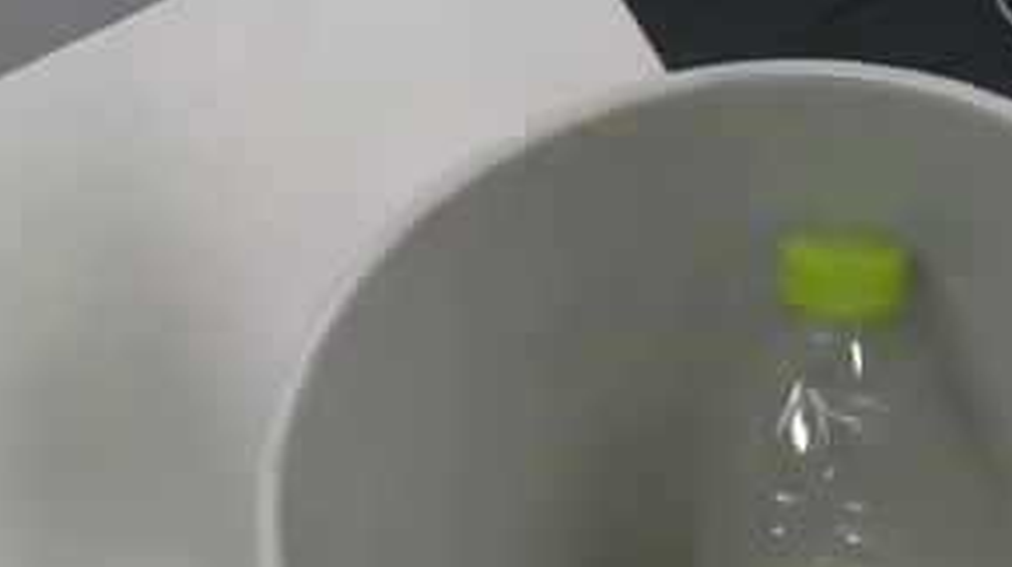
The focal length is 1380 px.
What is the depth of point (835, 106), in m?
0.33
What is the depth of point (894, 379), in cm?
39.6
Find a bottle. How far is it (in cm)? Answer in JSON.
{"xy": [835, 467], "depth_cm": 44.5}
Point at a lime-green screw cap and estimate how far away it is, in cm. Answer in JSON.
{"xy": [810, 274], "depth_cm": 34.7}
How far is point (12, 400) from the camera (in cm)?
68.1
